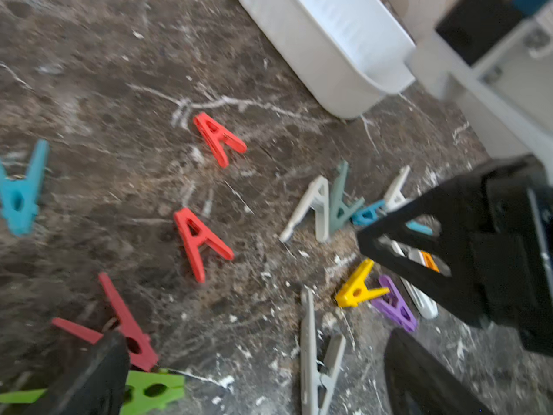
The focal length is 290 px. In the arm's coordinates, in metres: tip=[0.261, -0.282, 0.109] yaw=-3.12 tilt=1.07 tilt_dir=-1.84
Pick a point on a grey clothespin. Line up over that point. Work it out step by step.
Grey clothespin: at (310, 374)
Where the gripper would land: (174, 354)
Offset right in the picture ≈ 0.089 m
Offset up in the picture ≈ -0.010 m
Picture right, in the arm's axes = (cos(yaw), sin(yaw)) = (cos(-3.12), sin(-3.12)) = (-1.000, -0.022)
Picture up, in the arm's axes = (-sin(yaw), cos(yaw)) = (0.022, -1.000)
Move = offset right · picture right + offset up · picture up = 0.089 · (-1.000, -0.022) + (-0.010) · (0.022, -1.000) = (-0.089, 0.008) m
Goal = tip + move = (0.261, -0.282) + (-0.089, 0.008) = (0.172, -0.274) m
Distance to move = √((-0.089)² + 0.008²) = 0.089 m
Already lined up (within 0.02 m)? 0.089 ≥ 0.02, so no
